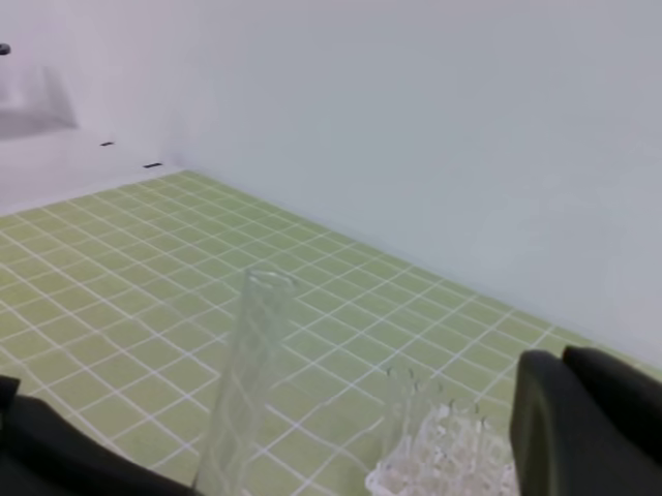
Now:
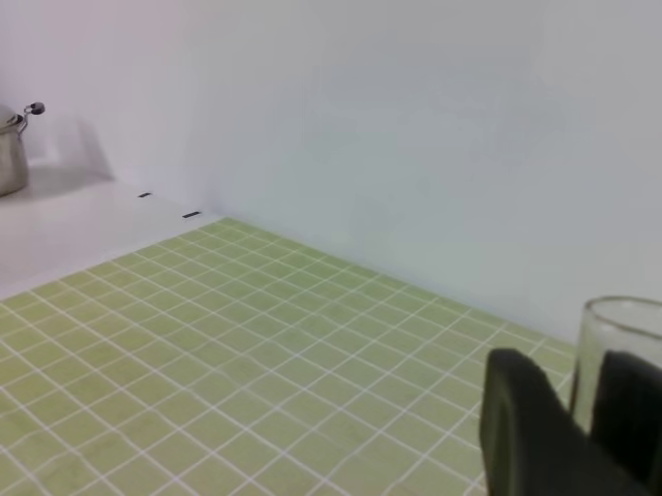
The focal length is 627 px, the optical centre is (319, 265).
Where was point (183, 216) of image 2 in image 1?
[144, 166]
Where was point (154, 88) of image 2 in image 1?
[122, 36]
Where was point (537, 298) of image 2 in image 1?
[473, 257]
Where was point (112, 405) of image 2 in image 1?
[57, 326]
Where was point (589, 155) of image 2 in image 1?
[527, 121]
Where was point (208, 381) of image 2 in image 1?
[154, 312]
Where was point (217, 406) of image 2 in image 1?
[160, 333]
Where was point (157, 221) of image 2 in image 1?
[117, 169]
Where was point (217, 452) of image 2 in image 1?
[156, 371]
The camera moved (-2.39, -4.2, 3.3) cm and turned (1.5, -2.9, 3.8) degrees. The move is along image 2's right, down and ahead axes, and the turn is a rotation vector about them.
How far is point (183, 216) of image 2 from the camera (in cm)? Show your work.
Match in image 1: (144, 166)
Lens distortion: small
Corrected for the turn = (144, 166) rotated by (-1.5, 2.9, -3.8) degrees = (173, 194)
Parallax in y = 194 - 216 = -22 px
Pixels from centre = 194 - 265 = -71 px
Depth = (focal length * move down - pixels from centre * move ahead) / parallax = (627 * (-4.2) - (-71) * 3.3) / (-22) = (-2633.4 - (-234.3)) / (-22) = -2399.1 / (-22) = 109.0 cm
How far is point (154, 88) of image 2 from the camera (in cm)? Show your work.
Match in image 1: (122, 36)
Lens distortion: small
Corrected for the turn = (122, 36) rotated by (-1.5, 2.9, -3.8) degrees = (144, 70)
Parallax in y = 70 - 88 = -18 px
Pixels from centre = 70 - 265 = -195 px
Depth = (focal length * move down - pixels from centre * move ahead) / parallax = (627 * (-4.2) - (-195) * 3.3) / (-18) = (-2633.4 - (-643.5)) / (-18) = -1989.9 / (-18) = 110.6 cm
